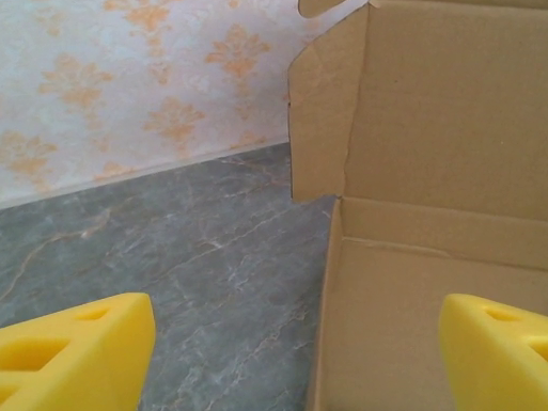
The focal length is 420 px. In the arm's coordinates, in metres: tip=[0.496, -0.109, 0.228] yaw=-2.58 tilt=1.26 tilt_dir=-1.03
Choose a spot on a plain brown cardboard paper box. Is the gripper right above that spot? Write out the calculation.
Plain brown cardboard paper box: pixel (464, 109)
Going straight down, the gripper lands: below the picture
Gap right in the picture ≈ 0.106 m
Gap up in the picture ≈ 0.161 m
Picture right, in the arm's axes = (cos(yaw), sin(yaw)) = (cos(-2.58), sin(-2.58)) = (-0.846, -0.533)
Picture up, in the arm's axes = (-sin(yaw), cos(yaw)) = (0.533, -0.846)
Move = gap right × picture right + gap up × picture up = 0.106 × (-0.846, -0.533) + 0.161 × (0.533, -0.846) = (-0.004, -0.193) m
New position = tip + move = (0.496, -0.109) + (-0.004, -0.193) = (0.492, -0.302) m
Distance to move = √((-0.004)² + (-0.193)²) = 0.193 m
Lined up (within 0.02 m)? 0.193 ≥ 0.02, so no
